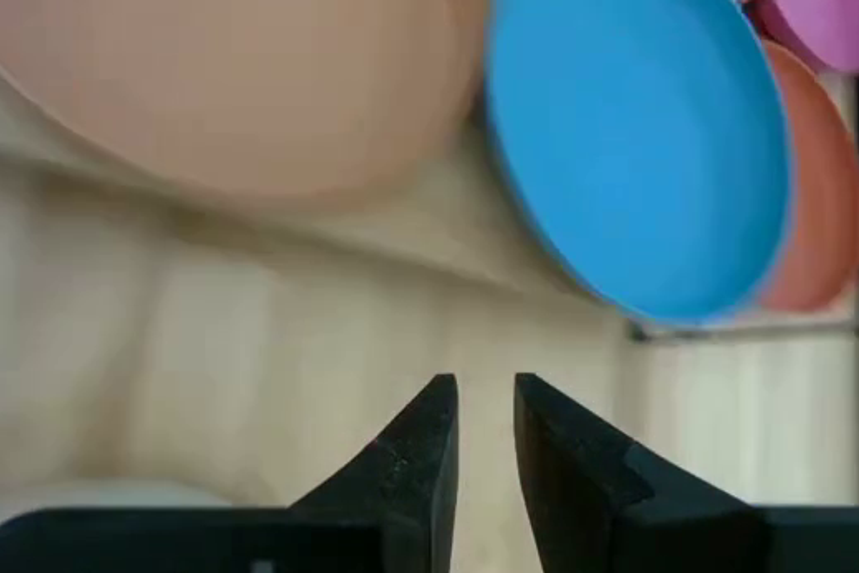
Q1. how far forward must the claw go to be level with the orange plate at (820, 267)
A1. About 29.2 centimetres along the axis.

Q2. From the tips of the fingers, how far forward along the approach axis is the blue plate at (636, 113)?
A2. 19.9 centimetres or so.

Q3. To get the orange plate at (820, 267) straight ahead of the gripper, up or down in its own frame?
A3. Go down.

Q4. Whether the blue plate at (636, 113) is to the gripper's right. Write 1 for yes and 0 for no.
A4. 1

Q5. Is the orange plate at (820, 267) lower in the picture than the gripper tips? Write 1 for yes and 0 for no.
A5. 0.

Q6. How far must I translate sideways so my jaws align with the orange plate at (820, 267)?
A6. 27.8 centimetres right, roughly.

